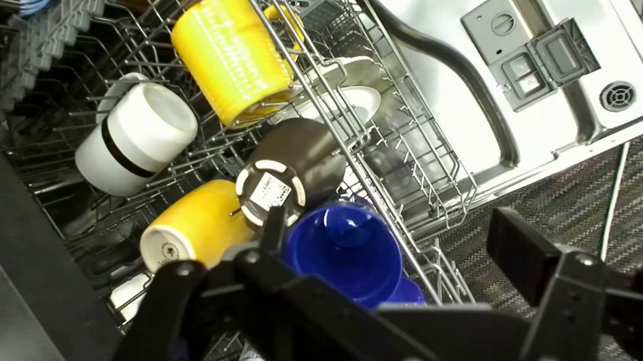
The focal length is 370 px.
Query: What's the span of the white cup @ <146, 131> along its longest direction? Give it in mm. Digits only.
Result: 133
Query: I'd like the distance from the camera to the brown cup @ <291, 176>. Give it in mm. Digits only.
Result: 301
